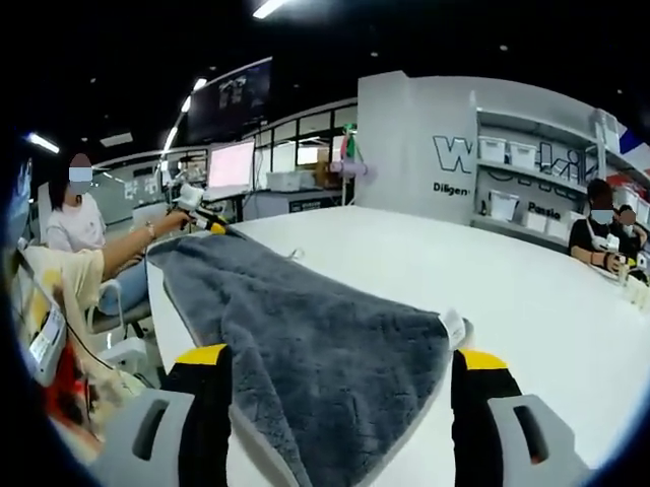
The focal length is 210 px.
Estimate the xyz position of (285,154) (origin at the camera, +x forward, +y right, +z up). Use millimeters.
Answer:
(4826, -1296, 2471)

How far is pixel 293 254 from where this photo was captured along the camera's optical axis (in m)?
0.46

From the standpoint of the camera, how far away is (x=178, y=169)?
506.8cm

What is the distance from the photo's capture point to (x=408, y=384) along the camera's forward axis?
0.17 metres

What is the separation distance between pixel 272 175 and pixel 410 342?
2763mm

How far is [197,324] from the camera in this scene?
0.748 feet

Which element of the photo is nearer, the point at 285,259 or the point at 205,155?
the point at 285,259

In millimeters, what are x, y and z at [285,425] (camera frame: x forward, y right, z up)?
(109, -36, -118)

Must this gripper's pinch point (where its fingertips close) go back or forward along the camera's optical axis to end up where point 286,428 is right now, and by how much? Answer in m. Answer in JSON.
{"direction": "back", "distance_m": 0.021}

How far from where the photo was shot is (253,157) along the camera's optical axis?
0.89 meters

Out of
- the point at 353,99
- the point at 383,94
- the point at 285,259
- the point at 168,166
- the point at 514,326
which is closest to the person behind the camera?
the point at 514,326

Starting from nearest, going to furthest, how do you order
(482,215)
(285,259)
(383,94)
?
1. (285,259)
2. (482,215)
3. (383,94)

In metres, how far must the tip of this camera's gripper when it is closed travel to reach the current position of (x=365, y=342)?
0.10

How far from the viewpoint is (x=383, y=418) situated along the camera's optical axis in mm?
134

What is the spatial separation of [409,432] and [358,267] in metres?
0.34

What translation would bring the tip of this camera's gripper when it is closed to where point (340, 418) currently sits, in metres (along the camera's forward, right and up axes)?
(0.007, -0.009, -0.076)

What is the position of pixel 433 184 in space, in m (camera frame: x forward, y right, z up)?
(2.497, 1.232, 0.910)

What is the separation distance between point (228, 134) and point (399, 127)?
7.919 ft

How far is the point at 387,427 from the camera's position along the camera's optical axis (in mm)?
125

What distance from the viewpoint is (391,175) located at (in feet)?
8.97

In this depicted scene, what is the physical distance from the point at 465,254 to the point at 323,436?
0.59 meters

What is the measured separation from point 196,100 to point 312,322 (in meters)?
1.30

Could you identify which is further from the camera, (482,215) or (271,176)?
(271,176)

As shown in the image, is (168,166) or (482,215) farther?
(168,166)

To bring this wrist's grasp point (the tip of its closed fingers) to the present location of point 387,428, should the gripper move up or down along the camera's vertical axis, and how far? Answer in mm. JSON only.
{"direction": "down", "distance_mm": 83}

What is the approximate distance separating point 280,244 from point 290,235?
85 mm

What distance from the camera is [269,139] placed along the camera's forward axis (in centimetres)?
501.5
